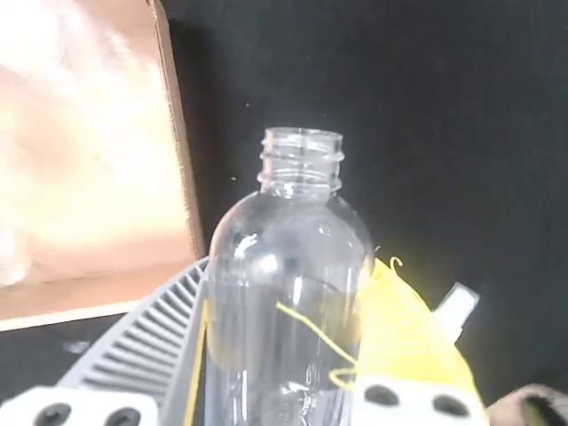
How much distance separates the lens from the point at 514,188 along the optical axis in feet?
0.864

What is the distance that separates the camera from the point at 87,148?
0.245m

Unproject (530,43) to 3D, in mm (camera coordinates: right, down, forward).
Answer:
(160, -102, 250)

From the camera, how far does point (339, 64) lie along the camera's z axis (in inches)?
9.73

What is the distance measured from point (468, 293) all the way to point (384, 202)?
8.5cm

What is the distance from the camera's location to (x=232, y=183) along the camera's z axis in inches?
10.03

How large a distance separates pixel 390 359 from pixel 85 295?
8.29 inches

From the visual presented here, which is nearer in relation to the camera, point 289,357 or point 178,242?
point 289,357

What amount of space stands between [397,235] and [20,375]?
0.264m

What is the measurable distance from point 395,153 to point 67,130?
0.661ft

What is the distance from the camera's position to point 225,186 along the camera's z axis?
0.836 ft

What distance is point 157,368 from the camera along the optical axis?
0.281 ft

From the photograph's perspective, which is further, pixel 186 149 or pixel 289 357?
pixel 186 149

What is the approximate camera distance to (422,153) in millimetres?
257

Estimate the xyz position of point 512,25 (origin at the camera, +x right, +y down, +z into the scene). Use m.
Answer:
(0.147, -0.112, 0.248)

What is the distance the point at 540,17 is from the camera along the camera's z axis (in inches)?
9.76
